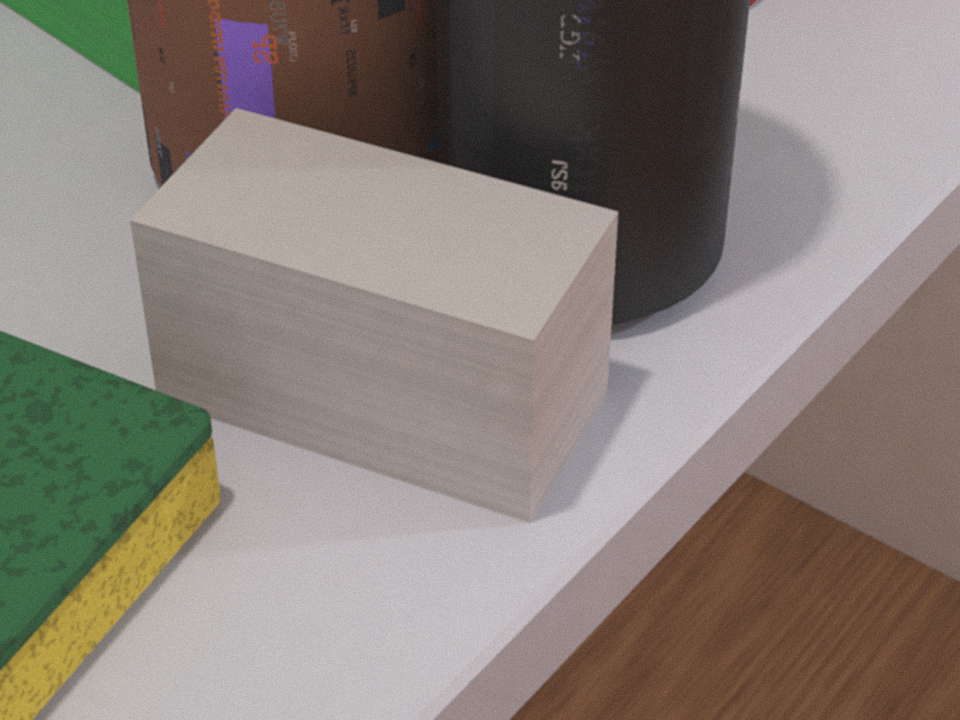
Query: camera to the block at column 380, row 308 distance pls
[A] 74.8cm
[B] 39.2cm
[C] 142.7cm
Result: B
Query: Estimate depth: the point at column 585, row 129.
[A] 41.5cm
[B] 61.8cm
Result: A
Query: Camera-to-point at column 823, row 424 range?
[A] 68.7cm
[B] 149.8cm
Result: B
